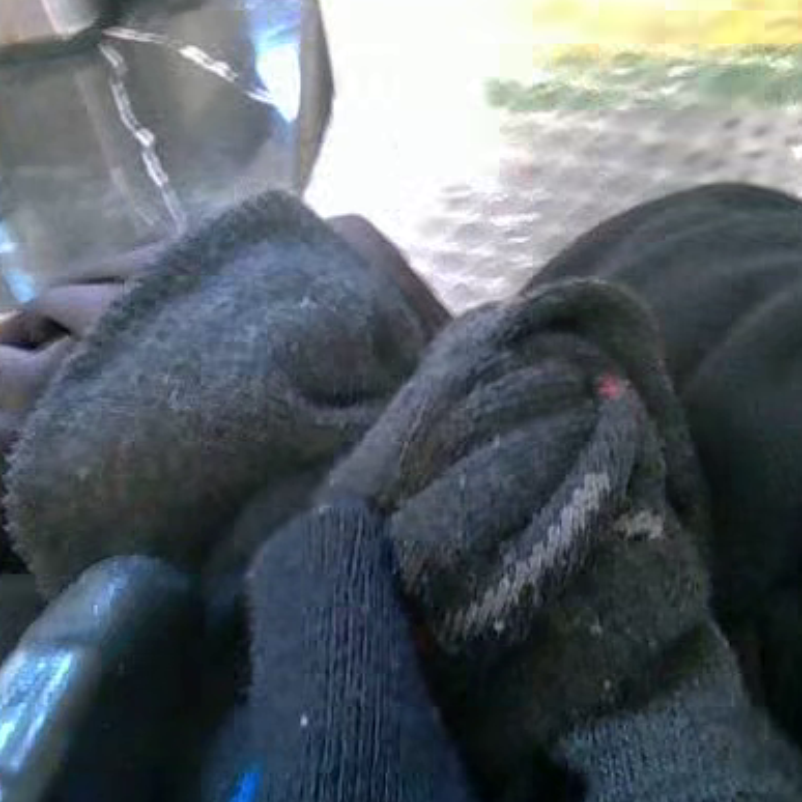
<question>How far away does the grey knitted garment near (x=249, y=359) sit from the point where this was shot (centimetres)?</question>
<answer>The depth is 10.2 cm.</answer>
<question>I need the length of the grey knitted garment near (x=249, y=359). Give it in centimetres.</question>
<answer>Around 6.0 cm, longest side.</answer>
